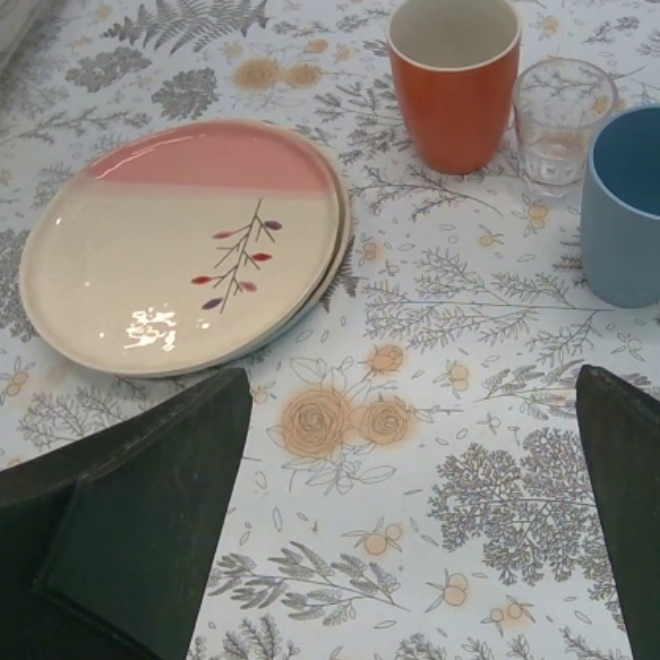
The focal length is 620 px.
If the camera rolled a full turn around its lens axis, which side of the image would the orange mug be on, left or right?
right
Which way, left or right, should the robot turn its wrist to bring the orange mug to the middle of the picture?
right
